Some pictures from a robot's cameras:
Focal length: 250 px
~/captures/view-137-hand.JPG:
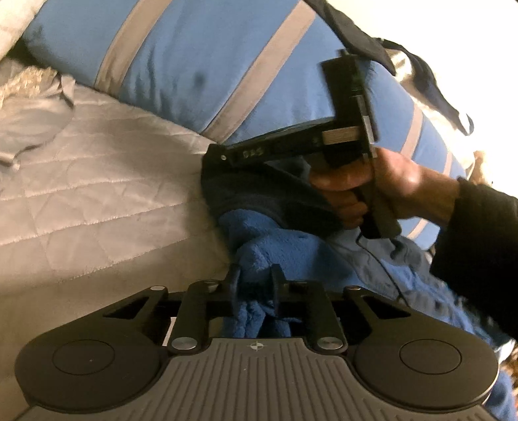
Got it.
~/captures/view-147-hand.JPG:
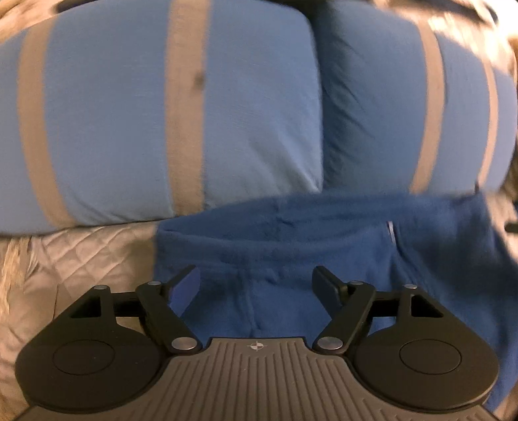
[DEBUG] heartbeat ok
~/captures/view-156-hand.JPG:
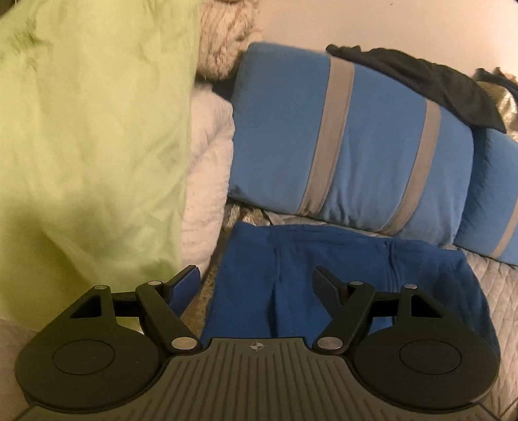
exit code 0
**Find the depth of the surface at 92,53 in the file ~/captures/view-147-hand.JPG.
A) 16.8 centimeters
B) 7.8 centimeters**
A

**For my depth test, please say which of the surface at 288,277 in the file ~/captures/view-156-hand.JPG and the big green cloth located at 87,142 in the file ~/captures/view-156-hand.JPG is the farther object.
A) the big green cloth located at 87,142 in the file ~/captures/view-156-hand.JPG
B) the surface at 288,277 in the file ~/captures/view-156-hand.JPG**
B

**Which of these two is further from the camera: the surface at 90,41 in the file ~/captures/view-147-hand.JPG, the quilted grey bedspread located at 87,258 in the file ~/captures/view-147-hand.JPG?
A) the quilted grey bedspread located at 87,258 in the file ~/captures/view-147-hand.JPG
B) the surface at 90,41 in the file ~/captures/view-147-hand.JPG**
A

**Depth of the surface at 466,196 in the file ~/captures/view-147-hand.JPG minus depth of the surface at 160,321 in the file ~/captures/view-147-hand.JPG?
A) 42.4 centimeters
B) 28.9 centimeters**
B

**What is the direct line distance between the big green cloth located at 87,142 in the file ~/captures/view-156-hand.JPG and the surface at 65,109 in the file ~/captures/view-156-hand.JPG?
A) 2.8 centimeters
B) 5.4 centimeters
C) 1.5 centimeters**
A

